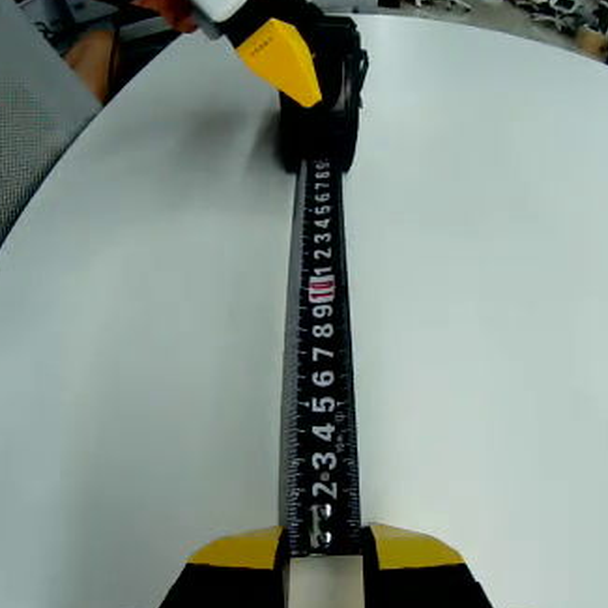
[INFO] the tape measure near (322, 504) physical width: 2.4 centimeters.
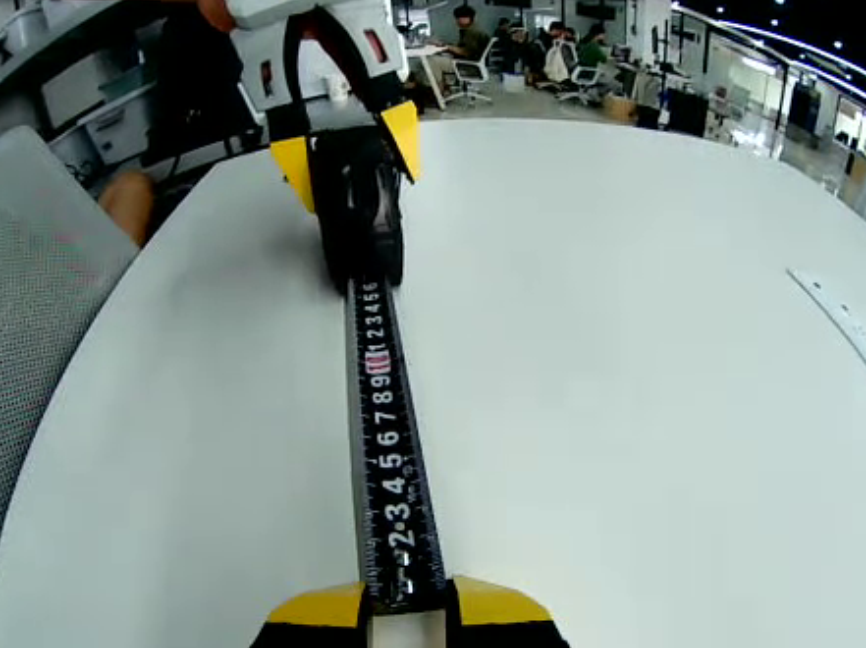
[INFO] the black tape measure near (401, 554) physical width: 2.3 centimeters.
